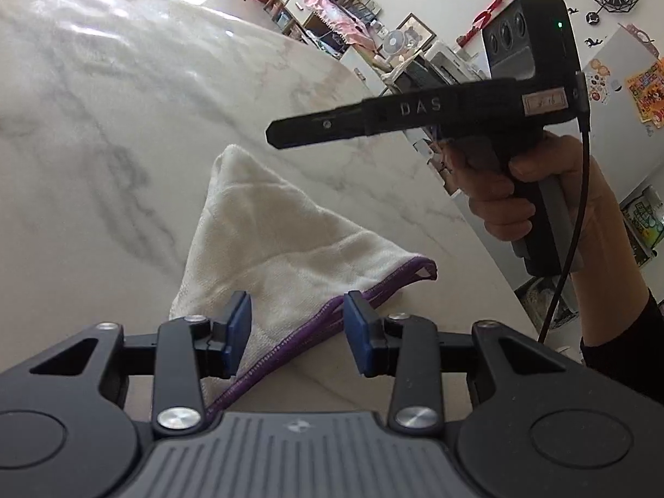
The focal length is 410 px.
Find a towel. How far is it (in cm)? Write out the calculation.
Position in the image: (277, 248)
Opposite edges: (215, 160), (325, 340)
Span in pixels = sqrt((325 - 215)^2 + (340 - 160)^2) = 211 px
True span: about 13.2 cm
Depth = focal length * true span / span in pixels = 410 * 13.2 / 211 = 25.6 cm
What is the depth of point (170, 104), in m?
0.298
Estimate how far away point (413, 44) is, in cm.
255.9
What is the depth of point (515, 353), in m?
0.082
